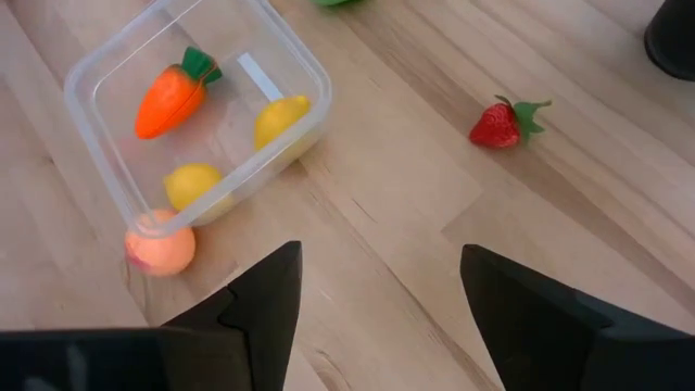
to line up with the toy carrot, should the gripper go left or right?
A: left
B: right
A
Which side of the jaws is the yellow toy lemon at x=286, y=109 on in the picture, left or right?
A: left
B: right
A
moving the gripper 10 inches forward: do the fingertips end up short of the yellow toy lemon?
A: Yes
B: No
B
